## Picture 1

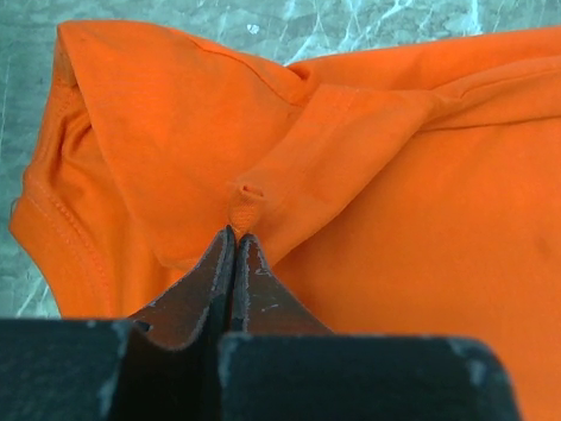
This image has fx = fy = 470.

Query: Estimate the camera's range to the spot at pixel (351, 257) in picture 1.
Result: 26.6 cm
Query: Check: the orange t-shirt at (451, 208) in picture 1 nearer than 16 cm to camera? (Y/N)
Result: N
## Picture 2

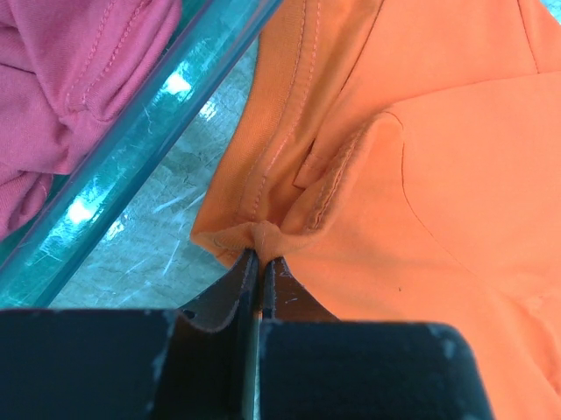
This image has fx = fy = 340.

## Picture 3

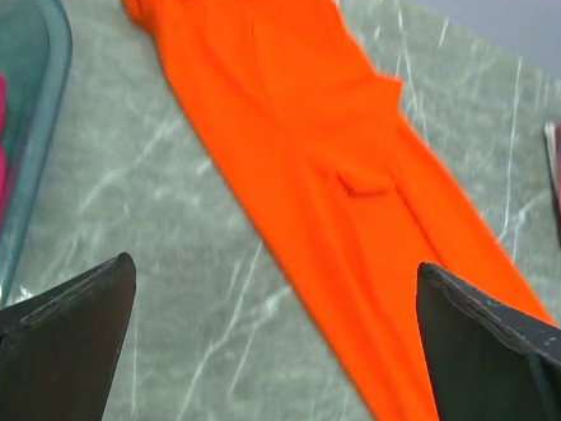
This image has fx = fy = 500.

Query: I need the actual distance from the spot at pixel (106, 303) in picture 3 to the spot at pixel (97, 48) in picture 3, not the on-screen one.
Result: 35.5 cm
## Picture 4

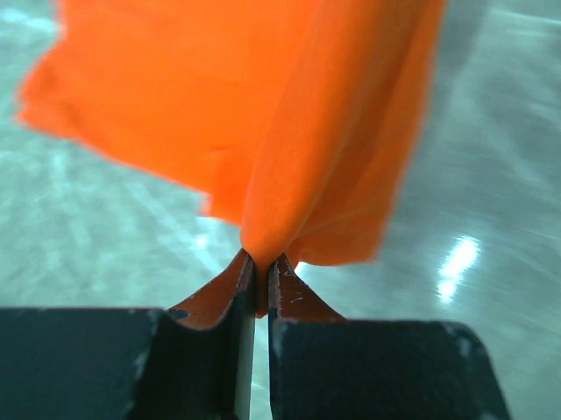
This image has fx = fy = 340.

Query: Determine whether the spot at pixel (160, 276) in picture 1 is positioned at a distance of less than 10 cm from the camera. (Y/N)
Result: N
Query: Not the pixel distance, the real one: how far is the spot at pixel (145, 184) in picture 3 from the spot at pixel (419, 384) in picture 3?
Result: 31.0 cm
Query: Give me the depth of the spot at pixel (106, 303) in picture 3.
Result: 12.9 cm
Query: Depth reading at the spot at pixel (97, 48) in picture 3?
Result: 42.5 cm
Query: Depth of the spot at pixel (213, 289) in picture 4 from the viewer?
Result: 9.4 cm
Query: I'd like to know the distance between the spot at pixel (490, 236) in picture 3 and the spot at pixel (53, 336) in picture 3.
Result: 55.2 cm
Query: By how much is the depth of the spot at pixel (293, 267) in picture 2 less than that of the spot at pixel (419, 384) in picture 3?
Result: 28.7 cm
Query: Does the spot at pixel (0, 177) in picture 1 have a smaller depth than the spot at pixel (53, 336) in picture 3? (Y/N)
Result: N
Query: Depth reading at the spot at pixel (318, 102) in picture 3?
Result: 50.8 cm
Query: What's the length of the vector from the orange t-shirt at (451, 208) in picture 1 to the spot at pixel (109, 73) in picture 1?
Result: 20.6 cm
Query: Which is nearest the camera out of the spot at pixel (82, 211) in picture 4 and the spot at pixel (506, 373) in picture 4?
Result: the spot at pixel (506, 373) in picture 4
